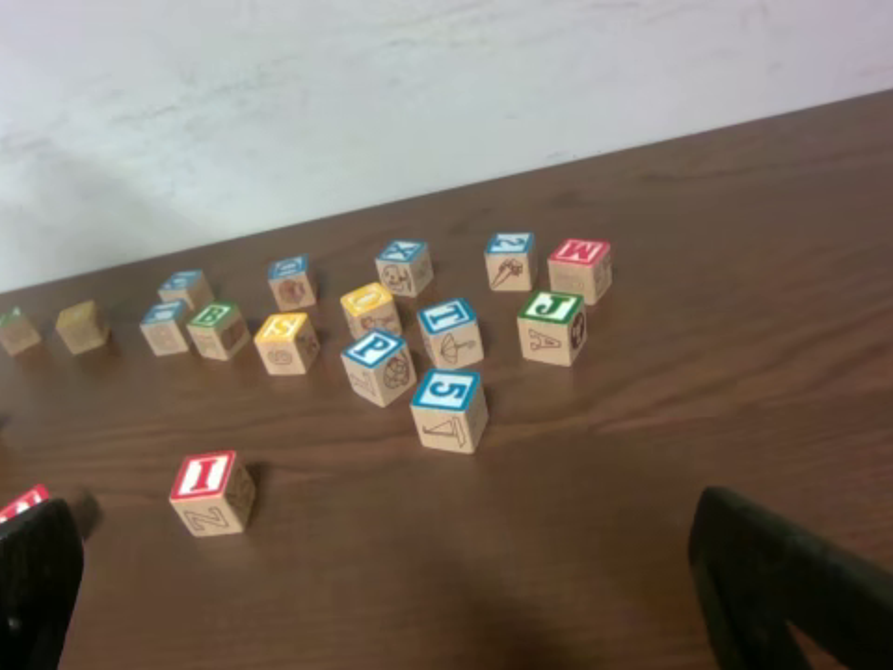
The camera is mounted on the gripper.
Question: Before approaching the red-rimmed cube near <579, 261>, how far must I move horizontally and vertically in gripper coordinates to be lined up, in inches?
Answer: 5.0 in to the right, 1.8 in down

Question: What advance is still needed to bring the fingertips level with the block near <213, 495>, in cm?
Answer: around 16.0 cm

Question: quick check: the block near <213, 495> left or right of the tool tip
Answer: left

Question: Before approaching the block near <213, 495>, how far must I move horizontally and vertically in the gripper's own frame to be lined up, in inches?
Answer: 3.1 in to the left, 4.8 in down

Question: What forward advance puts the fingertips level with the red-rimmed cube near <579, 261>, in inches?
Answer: around 11.4 in

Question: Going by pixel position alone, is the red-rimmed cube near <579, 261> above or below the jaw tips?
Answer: above

